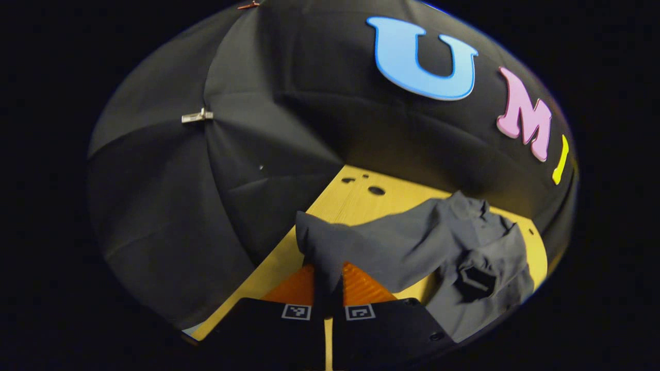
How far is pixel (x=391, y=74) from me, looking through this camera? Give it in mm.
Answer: 308 mm
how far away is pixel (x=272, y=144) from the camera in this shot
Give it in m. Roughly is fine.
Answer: 0.52 m
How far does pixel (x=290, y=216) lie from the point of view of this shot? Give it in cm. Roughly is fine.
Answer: 67 cm
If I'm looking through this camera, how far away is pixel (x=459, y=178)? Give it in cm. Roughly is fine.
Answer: 45 cm
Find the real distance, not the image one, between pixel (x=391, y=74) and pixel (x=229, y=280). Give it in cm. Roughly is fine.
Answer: 97 cm
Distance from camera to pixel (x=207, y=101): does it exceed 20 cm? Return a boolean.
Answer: True
